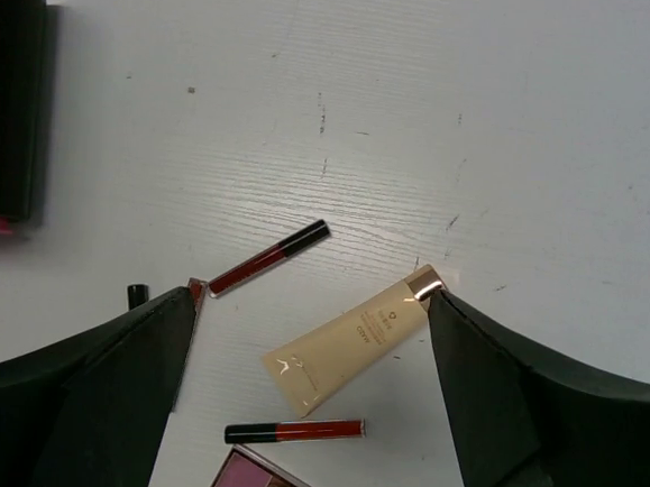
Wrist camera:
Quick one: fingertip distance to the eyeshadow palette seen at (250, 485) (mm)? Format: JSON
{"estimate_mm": 245}
